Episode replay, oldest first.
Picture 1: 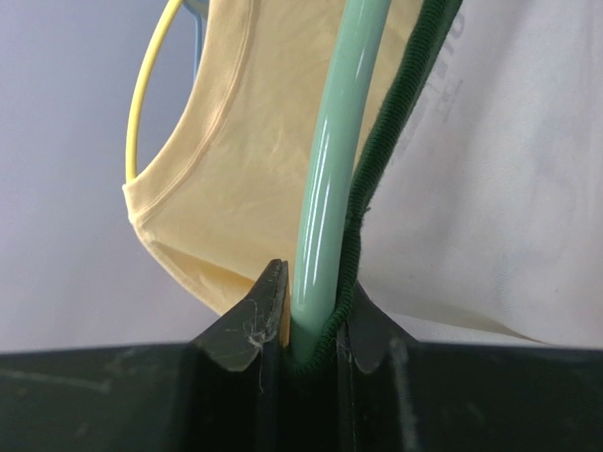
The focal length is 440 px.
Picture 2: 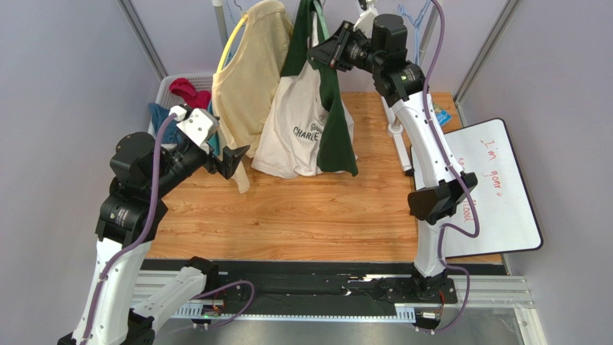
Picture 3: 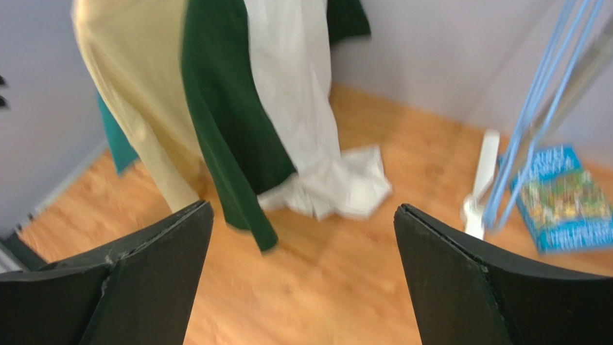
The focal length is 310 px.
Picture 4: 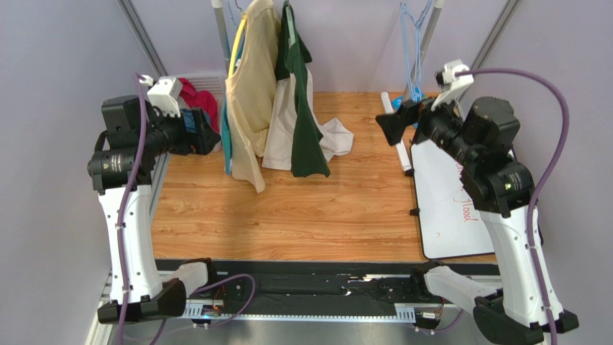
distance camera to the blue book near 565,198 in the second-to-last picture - 572 mm
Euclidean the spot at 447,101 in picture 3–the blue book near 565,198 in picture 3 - 285 mm
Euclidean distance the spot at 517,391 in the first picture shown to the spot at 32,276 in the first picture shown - 770 mm
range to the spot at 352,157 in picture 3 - 683 mm
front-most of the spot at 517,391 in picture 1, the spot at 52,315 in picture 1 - The spot at 517,391 in picture 1
